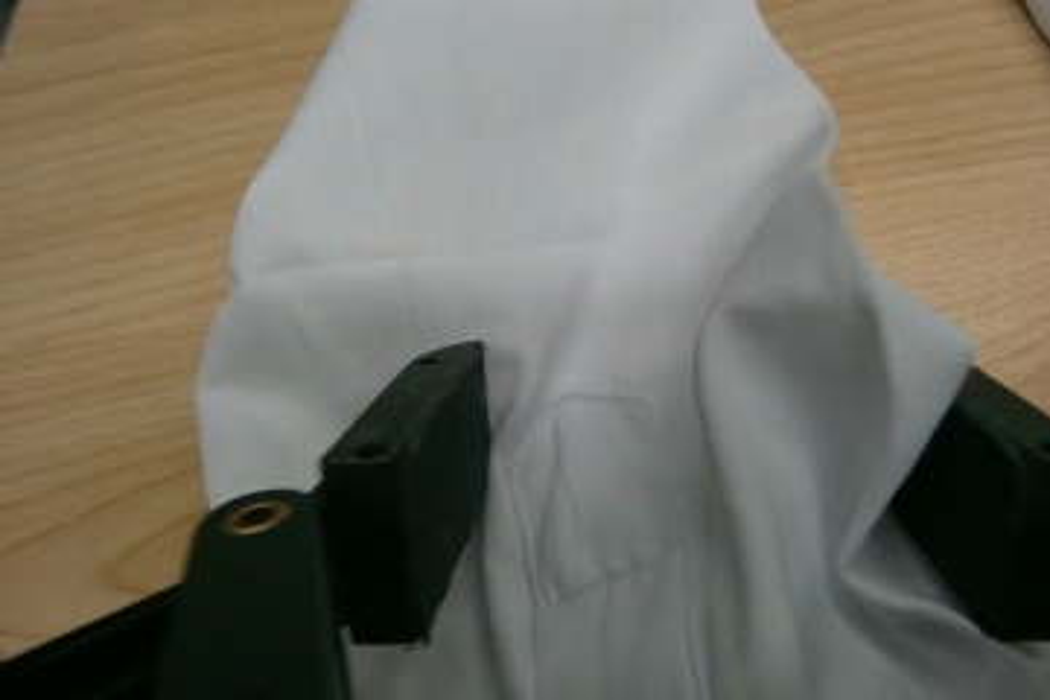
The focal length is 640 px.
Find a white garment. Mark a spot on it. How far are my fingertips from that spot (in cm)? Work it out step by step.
Where the fingertips would meet: at (672, 392), depth: about 11.4 cm
White garment: at (543, 188), depth: about 12.1 cm
Forward = object depth - fingertip depth = 12.1 - 11.4 = 0.7 cm
Right of the fingertips: about -2.4 cm
Down from the fingertips: about -3.8 cm
Distance = sqrt(forward^2 + right^2 + down^2) = sqrt(0.7^2 + (-2.4)^2 + (-3.8)^2) = 4.5 cm
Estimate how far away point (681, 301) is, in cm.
10.4
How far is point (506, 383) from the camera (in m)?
0.100
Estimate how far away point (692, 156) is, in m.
0.124
